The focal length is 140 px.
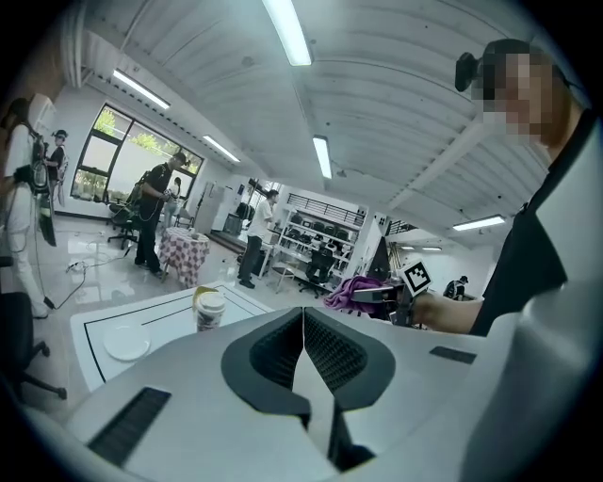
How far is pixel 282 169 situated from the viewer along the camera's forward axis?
4.38 metres

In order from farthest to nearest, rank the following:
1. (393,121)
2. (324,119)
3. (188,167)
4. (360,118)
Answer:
(188,167) → (324,119) → (360,118) → (393,121)

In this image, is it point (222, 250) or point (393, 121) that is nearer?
point (393, 121)

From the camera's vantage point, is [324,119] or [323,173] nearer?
[324,119]

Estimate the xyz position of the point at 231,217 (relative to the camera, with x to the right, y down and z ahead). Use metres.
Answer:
(-3.126, -0.967, 5.806)

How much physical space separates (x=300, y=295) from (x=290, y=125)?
3462 mm

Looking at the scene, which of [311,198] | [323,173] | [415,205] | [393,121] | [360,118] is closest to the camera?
[393,121]

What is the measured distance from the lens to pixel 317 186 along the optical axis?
4504 millimetres

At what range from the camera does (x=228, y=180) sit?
5378 mm

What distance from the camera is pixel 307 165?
3.53m

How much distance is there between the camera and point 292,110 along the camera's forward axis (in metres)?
1.78

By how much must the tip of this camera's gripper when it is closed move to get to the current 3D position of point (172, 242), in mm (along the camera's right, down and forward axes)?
(-1617, -24, 1299)

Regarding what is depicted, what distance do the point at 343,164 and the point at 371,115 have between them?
1.52 metres

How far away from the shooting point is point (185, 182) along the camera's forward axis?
3936mm

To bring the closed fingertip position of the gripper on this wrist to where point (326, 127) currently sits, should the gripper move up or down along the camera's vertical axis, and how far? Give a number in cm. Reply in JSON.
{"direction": "up", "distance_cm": 188.8}

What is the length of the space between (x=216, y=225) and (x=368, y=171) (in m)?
5.51

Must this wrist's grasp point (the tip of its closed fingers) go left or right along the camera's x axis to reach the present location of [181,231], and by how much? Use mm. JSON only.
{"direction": "left", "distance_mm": 1774}

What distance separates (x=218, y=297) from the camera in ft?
1.33

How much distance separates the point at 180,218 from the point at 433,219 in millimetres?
7638

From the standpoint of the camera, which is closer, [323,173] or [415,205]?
[323,173]

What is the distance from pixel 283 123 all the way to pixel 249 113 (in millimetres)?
682

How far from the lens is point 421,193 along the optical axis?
8.162ft

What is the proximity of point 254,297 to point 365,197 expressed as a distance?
13.281 ft

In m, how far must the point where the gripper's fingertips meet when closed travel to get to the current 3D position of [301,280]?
4.06

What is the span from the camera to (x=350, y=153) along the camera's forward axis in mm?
2442

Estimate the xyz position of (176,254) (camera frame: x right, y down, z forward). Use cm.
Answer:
(-161.2, 18.6, 147.1)

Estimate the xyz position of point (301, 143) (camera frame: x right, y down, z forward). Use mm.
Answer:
(-26, -2015, 2649)
